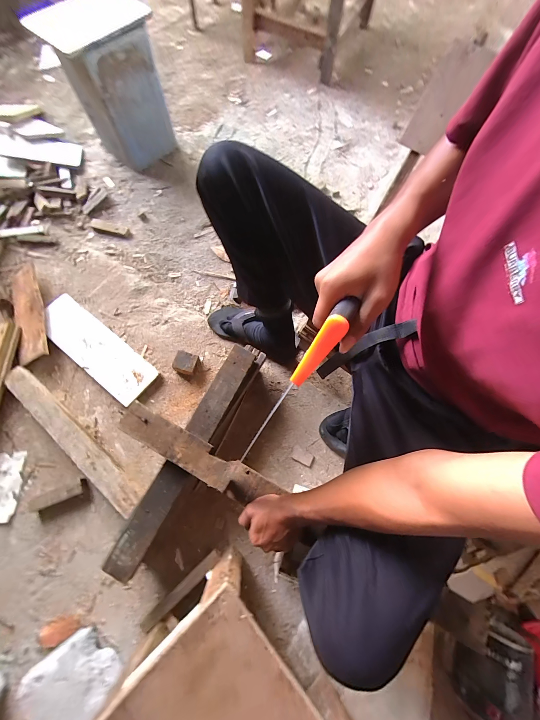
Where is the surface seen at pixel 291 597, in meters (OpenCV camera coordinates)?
(0.046, 0.499, 0.547)

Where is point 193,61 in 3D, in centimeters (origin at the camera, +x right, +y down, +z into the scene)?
(-41.1, -159.3, 138.5)

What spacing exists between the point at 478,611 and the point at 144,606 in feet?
2.087

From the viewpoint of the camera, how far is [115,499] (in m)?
0.578

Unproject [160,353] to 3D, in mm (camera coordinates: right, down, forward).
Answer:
(-312, -18, 739)

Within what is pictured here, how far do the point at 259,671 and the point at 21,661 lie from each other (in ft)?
1.729

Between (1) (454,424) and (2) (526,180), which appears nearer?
(2) (526,180)

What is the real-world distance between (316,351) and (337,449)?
0.467 metres

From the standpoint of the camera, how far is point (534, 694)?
1.425 feet

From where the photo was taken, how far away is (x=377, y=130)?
121.8cm

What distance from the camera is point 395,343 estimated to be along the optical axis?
1.288 feet

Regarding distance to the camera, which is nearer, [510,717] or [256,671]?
[256,671]

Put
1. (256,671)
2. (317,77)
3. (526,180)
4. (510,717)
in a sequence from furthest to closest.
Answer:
1. (317,77)
2. (510,717)
3. (256,671)
4. (526,180)

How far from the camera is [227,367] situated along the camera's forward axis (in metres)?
0.605

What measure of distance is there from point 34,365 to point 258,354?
61.4 centimetres

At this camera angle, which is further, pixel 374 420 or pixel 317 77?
pixel 317 77

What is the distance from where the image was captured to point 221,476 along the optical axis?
49.4cm

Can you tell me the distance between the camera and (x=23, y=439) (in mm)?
645

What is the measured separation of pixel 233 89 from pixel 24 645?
208.5cm

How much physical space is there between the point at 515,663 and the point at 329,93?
2.040 metres

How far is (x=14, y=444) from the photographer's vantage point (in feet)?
2.092

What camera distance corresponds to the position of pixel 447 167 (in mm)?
296

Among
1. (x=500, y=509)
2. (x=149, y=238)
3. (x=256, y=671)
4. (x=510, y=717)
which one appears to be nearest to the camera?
(x=500, y=509)
